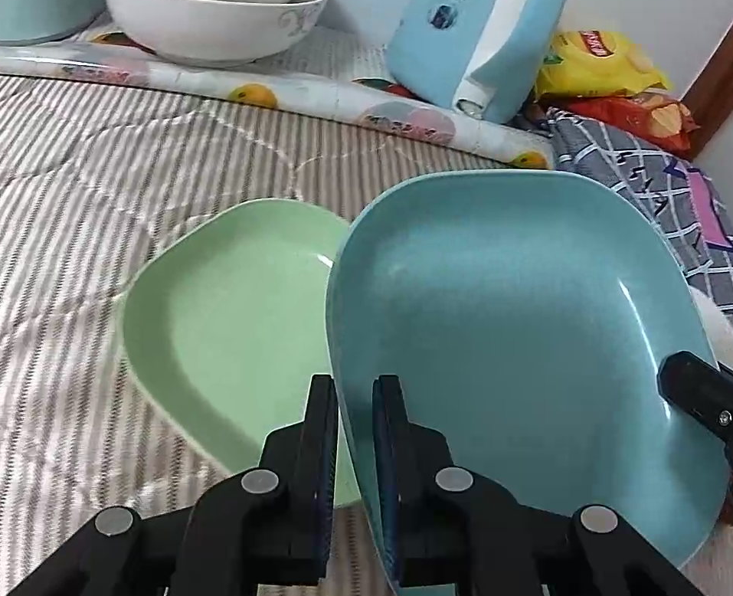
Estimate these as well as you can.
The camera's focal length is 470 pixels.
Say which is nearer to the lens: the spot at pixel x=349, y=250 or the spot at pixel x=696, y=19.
the spot at pixel x=349, y=250
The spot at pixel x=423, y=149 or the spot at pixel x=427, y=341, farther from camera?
the spot at pixel x=423, y=149
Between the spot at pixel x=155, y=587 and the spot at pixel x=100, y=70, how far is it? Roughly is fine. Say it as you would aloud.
fourteen inches
